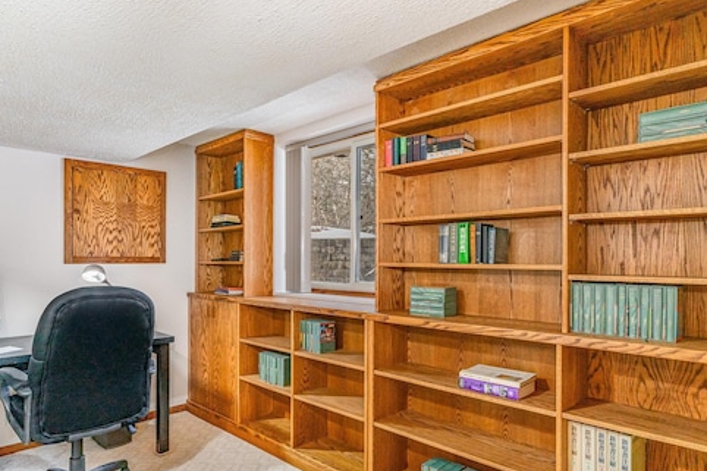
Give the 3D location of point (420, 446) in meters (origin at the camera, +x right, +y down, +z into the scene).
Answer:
(0.36, 1.16, 2.54)

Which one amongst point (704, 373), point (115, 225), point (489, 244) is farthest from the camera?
point (115, 225)

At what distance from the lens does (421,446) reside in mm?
2533

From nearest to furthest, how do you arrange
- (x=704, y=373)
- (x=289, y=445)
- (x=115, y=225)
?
(x=704, y=373) → (x=289, y=445) → (x=115, y=225)

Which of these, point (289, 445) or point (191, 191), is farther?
point (191, 191)

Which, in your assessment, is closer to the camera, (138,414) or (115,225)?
(138,414)

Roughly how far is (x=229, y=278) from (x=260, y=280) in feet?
1.93

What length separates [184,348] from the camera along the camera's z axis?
3.80m

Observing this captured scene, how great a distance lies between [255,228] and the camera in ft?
11.6

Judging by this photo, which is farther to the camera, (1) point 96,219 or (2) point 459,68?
(1) point 96,219

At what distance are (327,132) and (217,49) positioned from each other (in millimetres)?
1650

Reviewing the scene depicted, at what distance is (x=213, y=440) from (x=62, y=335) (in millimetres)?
1608

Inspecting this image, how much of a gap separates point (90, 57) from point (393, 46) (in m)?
1.18

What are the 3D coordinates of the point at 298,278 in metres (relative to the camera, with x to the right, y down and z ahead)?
(-0.45, 0.34, 3.65)

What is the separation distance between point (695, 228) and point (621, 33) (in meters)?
0.82

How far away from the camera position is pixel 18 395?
6.51ft

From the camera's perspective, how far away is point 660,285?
5.69 ft

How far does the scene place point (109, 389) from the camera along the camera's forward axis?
211cm

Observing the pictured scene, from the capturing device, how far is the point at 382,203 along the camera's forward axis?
2541mm

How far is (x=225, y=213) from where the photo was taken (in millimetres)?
4007

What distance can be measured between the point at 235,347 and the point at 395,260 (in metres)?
1.46

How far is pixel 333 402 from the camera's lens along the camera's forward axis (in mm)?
2704

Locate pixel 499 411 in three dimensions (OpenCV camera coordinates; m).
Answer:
(0.69, 0.85, 2.26)
